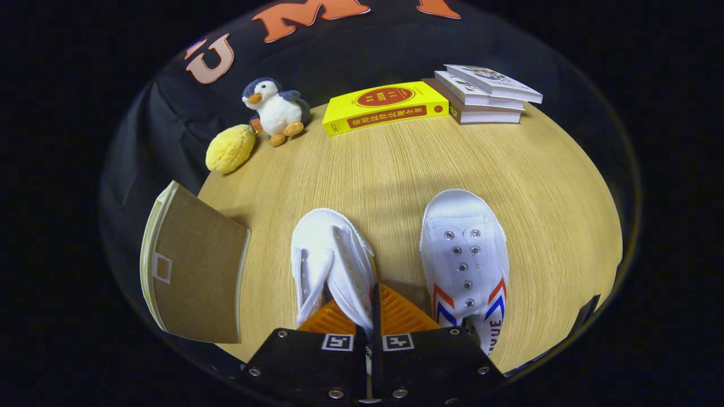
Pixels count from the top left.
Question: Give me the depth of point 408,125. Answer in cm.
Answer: Roughly 31.6 cm from the viewpoint.

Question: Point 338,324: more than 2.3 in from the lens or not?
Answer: Yes.

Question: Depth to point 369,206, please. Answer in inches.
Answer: The camera is 9.6 in from point 369,206.

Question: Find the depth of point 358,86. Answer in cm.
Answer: The depth is 49.3 cm.

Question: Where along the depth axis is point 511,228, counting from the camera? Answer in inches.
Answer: I'd say 6.8 in.

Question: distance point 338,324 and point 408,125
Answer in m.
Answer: Approximately 0.360 m.

